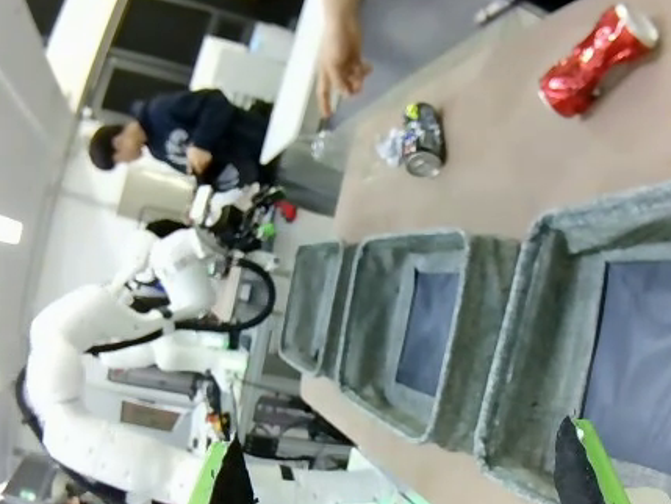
The estimated width of the dark can at (423, 146) is 6.0 cm.
Of the dark can at (423, 146) and the crushed red drink can at (624, 36), the one with the larger depth is the dark can.
